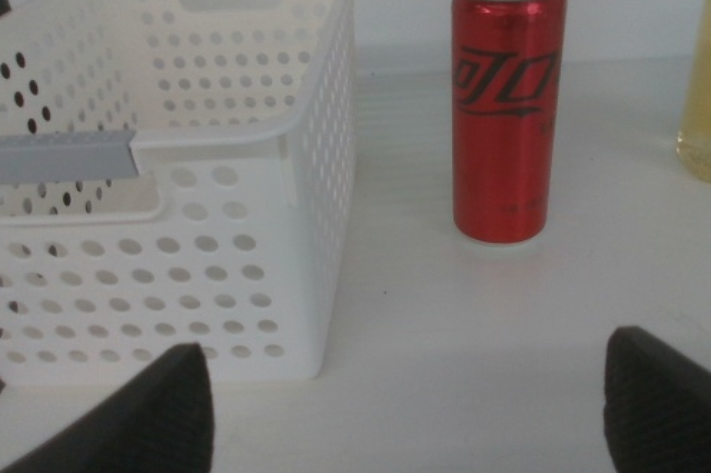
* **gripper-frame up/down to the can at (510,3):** Up: 57 mm.
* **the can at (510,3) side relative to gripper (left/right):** Right.
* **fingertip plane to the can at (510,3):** 204 mm.
